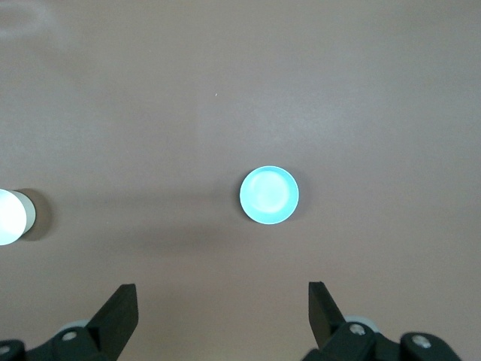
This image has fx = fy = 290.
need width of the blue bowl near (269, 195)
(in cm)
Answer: 12.4 cm
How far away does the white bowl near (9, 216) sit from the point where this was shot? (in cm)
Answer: 59.1 cm
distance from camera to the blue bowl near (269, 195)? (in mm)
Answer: 629 mm
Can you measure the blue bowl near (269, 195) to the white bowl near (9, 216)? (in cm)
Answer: 54.0 cm
